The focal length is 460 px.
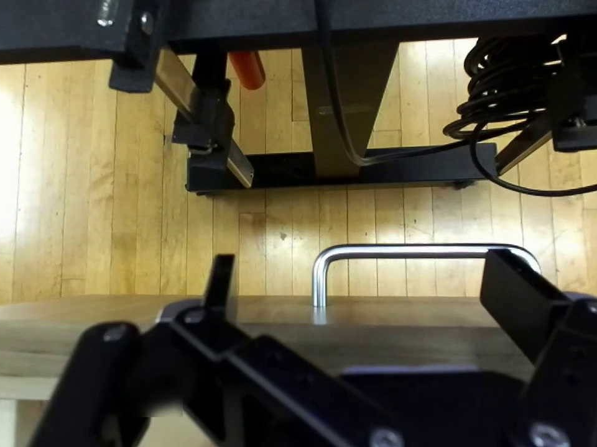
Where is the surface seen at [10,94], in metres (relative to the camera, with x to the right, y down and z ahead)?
(-0.694, -0.312, 1.064)

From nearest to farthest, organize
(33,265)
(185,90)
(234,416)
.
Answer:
(234,416) → (185,90) → (33,265)

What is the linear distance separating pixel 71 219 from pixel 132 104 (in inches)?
11.78

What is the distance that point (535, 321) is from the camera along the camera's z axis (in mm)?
134

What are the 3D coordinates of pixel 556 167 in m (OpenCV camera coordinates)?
(0.518, -0.112, 0.952)

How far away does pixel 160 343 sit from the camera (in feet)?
0.368

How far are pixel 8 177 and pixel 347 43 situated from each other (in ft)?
3.610

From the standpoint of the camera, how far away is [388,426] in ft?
0.242

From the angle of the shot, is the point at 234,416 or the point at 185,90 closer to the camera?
the point at 234,416

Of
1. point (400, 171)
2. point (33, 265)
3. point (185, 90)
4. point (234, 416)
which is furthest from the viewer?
point (33, 265)

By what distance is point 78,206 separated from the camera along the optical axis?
3.337 feet

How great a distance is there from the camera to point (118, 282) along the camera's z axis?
99.5 cm

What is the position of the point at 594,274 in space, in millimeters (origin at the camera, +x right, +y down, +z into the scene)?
(576, 99, 928)

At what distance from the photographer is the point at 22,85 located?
1064 mm

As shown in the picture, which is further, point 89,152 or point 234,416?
point 89,152

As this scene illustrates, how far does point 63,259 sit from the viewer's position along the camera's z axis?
1007 millimetres

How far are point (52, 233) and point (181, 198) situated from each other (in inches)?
12.39

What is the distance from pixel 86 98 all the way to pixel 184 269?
47.2 centimetres

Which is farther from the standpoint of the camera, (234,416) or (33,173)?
(33,173)

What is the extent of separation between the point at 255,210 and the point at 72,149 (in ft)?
1.513

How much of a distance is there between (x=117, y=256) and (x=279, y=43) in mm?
908

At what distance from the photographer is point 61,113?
1.048 meters

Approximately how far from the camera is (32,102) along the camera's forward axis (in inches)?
41.65
